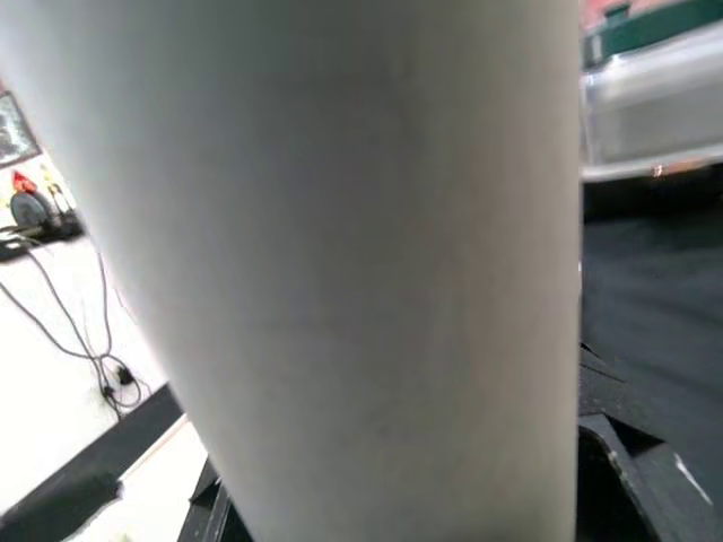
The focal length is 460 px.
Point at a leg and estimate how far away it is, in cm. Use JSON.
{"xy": [373, 260], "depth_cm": 4.7}
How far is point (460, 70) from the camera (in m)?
0.042
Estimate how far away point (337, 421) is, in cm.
5.4
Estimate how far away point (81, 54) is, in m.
0.041
